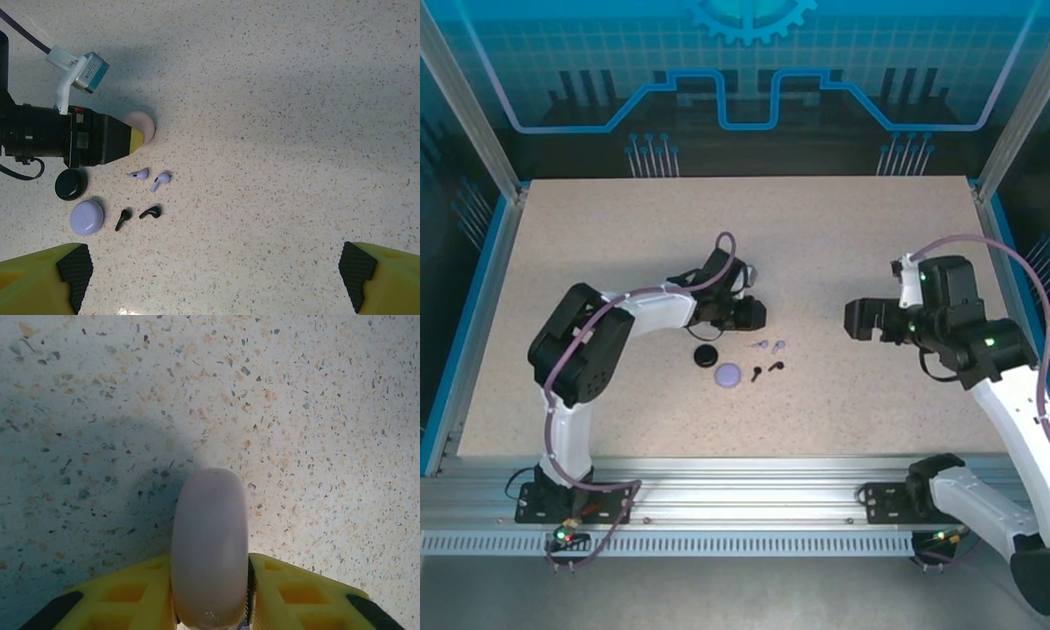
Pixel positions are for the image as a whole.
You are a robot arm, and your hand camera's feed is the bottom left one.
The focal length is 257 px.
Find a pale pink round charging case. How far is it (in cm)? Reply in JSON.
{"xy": [209, 545], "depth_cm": 6.0}
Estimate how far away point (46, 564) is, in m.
0.081
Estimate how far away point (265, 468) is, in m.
0.121
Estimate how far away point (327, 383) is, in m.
0.139
